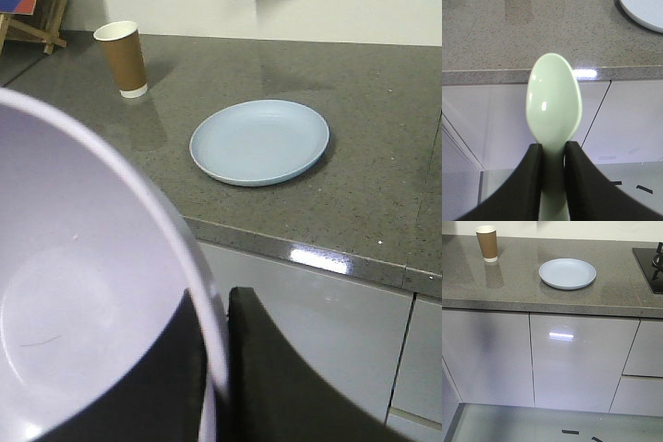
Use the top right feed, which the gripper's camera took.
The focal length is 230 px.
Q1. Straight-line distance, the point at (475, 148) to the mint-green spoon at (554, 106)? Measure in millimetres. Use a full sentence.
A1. Between the point at (475, 148) and the mint-green spoon at (554, 106), the distance is 732mm.

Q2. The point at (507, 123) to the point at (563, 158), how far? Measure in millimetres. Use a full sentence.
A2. Measured in 3D, the distance from the point at (507, 123) to the point at (563, 158) is 537mm.

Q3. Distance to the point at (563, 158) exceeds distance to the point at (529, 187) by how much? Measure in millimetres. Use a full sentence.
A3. The extra depth of the point at (563, 158) over the point at (529, 187) is 38mm.

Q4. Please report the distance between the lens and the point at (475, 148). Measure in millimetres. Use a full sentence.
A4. The distance from the camera to the point at (475, 148) is 794mm.

